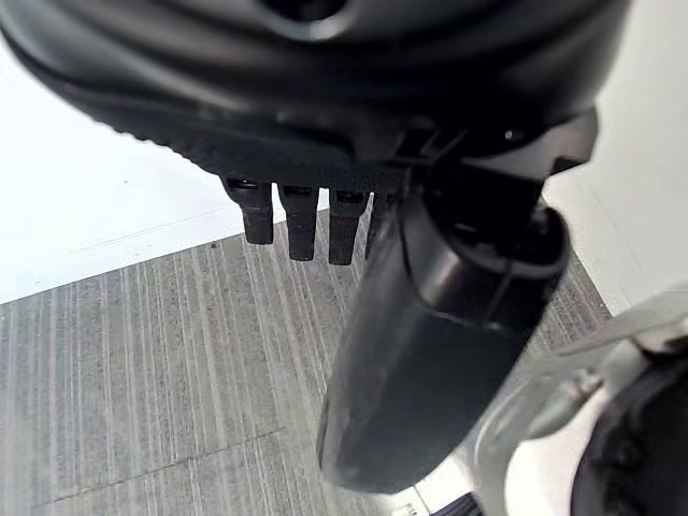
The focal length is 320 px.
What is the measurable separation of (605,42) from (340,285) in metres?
0.62

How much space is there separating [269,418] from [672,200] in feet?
2.34

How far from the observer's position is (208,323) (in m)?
0.67

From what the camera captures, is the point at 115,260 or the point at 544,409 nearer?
the point at 544,409

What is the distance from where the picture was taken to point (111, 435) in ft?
1.97

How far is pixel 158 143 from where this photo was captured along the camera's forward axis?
0.06 m

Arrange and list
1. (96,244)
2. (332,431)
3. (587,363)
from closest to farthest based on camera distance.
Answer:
(332,431)
(587,363)
(96,244)

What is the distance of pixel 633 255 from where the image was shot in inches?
20.82

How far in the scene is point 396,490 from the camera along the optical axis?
0.09 m

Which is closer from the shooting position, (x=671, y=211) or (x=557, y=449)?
(x=557, y=449)

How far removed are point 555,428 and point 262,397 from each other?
1.968 ft

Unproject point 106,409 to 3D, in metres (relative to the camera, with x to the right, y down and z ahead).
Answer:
(-0.484, 0.268, 0.619)

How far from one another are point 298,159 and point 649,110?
0.58 m

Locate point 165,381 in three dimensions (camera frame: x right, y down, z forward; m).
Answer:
(-0.380, 0.218, 0.632)

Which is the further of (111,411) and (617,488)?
(111,411)

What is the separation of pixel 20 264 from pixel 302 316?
1.872 feet

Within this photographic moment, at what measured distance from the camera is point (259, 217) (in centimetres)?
12.8

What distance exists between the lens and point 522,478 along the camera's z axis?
96mm

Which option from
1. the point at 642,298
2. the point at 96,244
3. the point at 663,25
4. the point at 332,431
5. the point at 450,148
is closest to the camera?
the point at 450,148

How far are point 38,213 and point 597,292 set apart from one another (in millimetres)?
1027

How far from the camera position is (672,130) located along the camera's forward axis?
0.41 metres

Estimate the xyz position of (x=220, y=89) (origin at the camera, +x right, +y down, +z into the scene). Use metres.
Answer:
(-0.020, -0.026, 0.048)

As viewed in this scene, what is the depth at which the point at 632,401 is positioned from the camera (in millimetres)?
82
